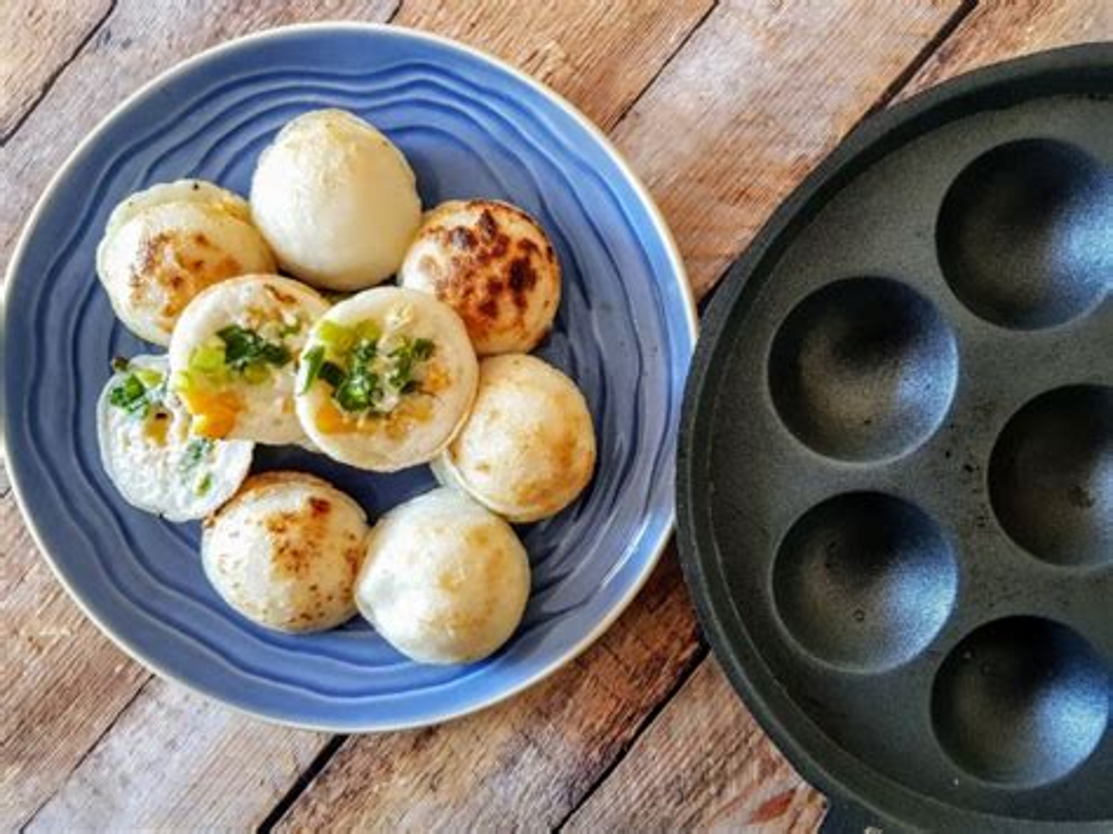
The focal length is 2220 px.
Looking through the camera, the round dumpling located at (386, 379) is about 58.3 cm away.
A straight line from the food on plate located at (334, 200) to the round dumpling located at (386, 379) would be 4.9 cm long.
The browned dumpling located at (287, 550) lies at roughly 58.9 cm from the camera.
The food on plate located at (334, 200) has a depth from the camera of 58.6 cm.
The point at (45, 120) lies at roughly 64.3 cm from the camera.
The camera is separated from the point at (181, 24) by 63.8 cm.
